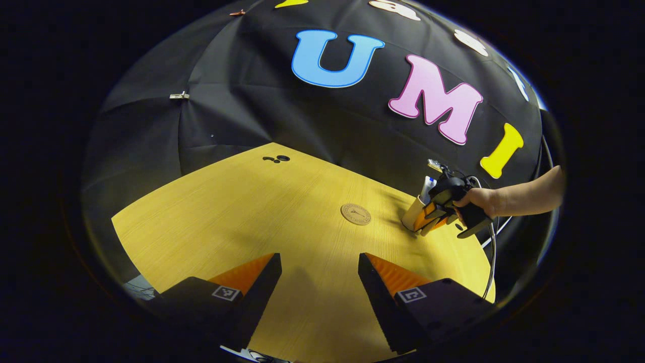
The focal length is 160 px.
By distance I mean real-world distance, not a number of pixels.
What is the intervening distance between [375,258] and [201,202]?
0.360 meters

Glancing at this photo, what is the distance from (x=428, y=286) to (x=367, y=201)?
46.7cm

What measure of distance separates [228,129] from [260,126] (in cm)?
15.0

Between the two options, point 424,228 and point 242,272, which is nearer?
point 242,272

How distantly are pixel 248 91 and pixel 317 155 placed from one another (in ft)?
1.467

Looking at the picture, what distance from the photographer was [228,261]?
0.676ft

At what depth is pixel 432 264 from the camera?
0.311 m

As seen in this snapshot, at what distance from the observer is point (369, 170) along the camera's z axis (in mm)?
684

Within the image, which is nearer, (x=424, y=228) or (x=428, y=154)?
(x=424, y=228)

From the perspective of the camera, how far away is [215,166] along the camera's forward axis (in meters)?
0.422

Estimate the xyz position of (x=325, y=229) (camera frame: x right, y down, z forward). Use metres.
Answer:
(0.005, 0.113, 0.358)

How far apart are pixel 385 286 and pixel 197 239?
0.299 m

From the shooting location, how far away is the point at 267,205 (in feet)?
1.195

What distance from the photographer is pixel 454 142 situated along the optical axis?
1.560 feet

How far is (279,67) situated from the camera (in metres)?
0.446

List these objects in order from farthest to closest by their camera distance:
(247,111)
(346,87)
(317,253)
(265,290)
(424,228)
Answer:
1. (247,111)
2. (346,87)
3. (424,228)
4. (317,253)
5. (265,290)

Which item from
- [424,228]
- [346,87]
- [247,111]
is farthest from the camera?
[247,111]

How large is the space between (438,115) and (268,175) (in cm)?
66.0

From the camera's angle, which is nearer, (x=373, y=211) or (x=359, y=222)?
(x=359, y=222)

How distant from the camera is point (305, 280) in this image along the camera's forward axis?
22.8 cm

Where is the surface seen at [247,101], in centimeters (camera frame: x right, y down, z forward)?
(-31.2, -39.8, 53.2)

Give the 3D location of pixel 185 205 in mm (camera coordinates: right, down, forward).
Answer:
(-304, 49, 258)

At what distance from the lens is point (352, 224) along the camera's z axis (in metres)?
0.402
